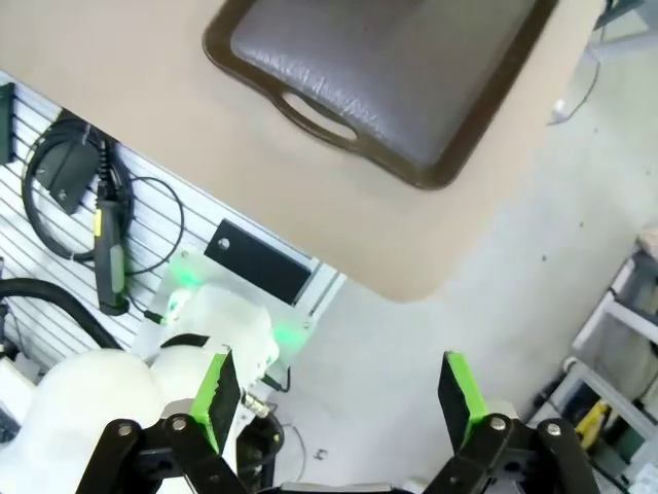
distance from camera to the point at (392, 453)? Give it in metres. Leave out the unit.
1.73
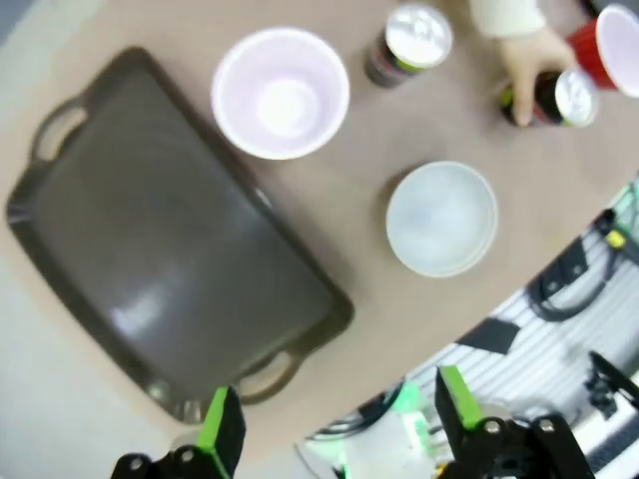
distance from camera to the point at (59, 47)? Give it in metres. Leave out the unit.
0.32
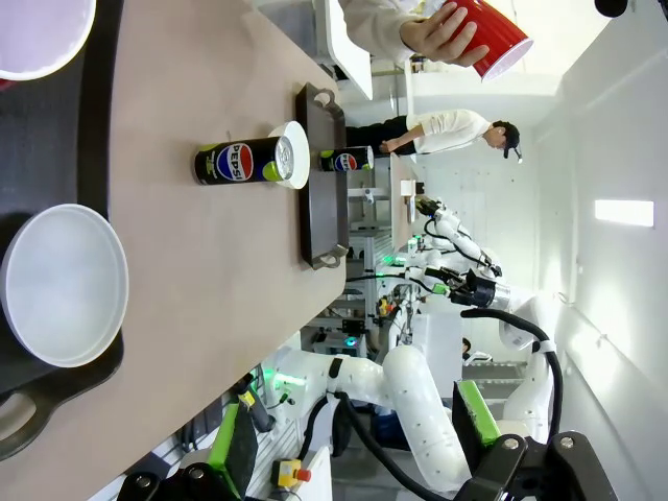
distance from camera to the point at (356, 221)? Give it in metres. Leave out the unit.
3.39
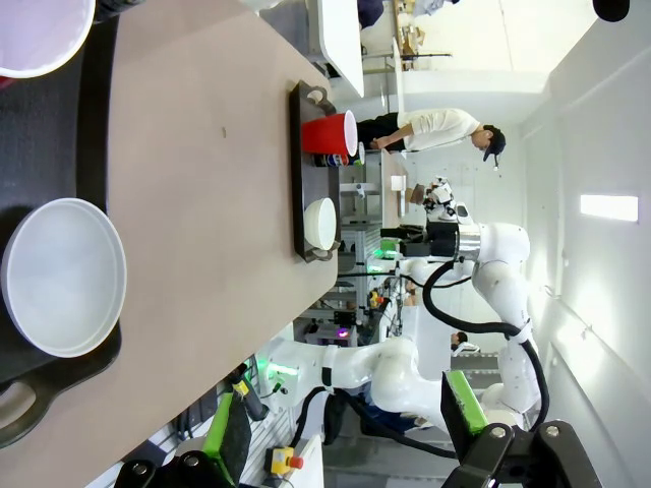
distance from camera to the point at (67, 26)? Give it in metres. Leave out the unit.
0.18
